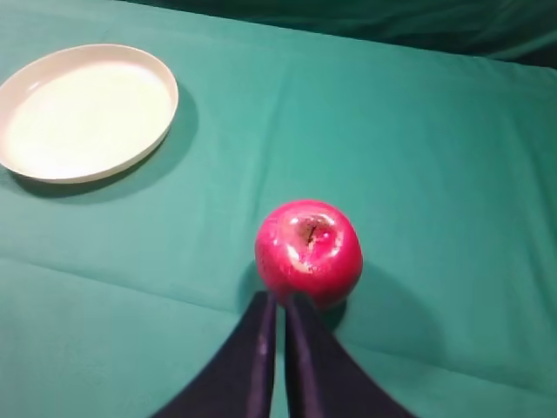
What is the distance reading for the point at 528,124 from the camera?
0.43 metres

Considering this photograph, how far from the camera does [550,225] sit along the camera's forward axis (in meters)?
0.37

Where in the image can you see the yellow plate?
[83, 111]

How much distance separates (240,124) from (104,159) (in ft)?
0.44

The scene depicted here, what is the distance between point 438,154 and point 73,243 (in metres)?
0.34

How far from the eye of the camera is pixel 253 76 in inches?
18.82

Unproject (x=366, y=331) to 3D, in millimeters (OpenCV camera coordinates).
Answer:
(66, 96, 320)

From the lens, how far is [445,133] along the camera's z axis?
42.7 cm

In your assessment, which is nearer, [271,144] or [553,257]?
[553,257]

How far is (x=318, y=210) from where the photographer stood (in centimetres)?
30.0

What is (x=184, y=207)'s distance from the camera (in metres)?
0.38

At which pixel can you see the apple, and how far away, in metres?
[308,252], 0.283 metres

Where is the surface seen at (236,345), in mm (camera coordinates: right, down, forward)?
(-8, 29, 88)

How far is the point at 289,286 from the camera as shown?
0.917 feet

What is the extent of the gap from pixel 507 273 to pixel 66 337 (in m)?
0.34

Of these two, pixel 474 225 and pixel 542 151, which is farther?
pixel 542 151

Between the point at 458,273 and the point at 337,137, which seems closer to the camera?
the point at 458,273

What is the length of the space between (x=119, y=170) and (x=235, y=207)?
11.2cm

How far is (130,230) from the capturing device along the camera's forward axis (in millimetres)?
370
